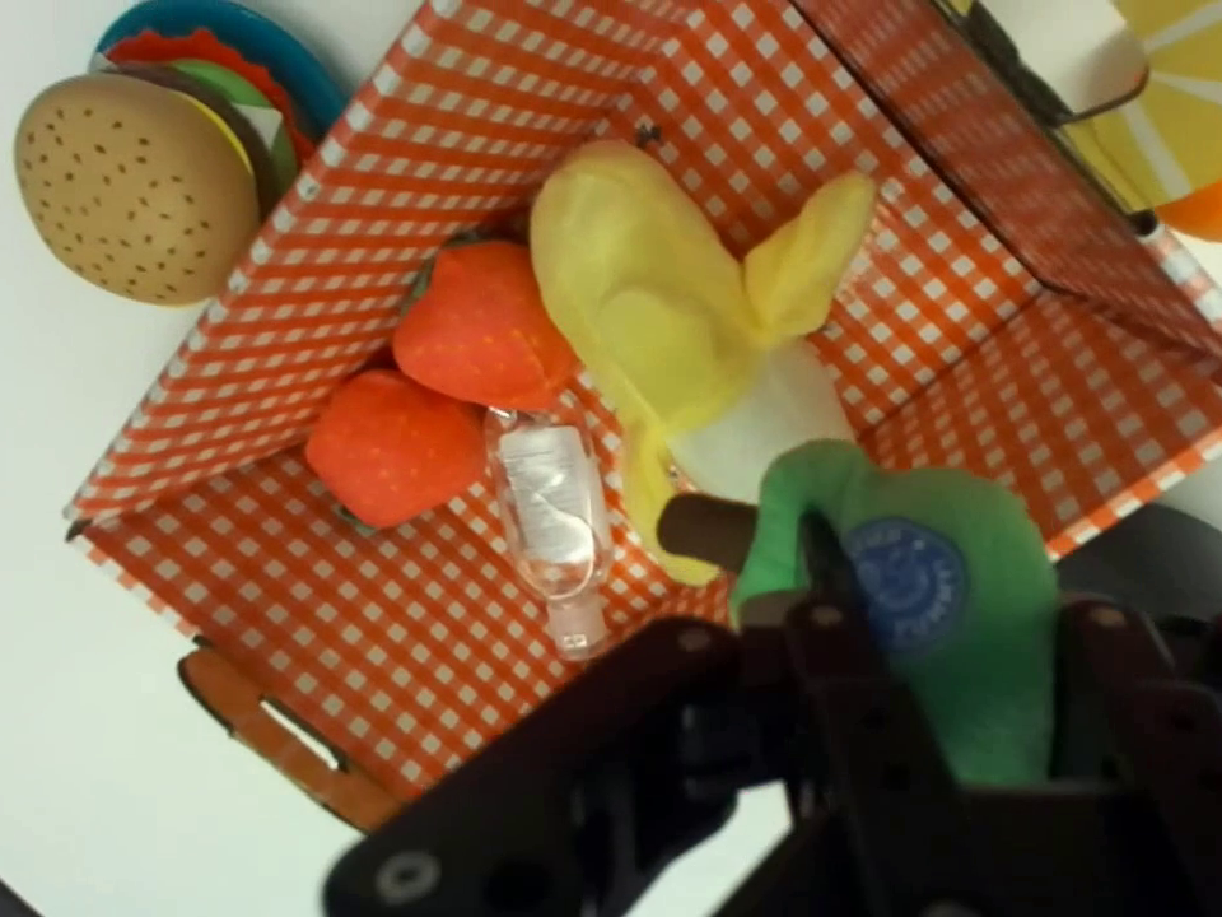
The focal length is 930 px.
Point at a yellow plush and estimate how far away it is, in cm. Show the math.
Position in the image: (643, 293)
Edges: (534, 199), (761, 366)
Size in the image = sqrt((761 - 534)^2 + (366 - 199)^2) = 282 px
True size: about 7.7 cm
Depth = focal length * true size / size in the image = 930 * 7.7 / 282 = 25.4 cm
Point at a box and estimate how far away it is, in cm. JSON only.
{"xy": [974, 395], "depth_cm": 27.4}
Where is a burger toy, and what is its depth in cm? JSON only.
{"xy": [140, 186], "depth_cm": 25.1}
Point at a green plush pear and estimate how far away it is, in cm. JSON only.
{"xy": [999, 573], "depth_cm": 14.2}
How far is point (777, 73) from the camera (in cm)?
26.6
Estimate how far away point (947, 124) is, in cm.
22.6
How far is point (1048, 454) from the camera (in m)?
0.23
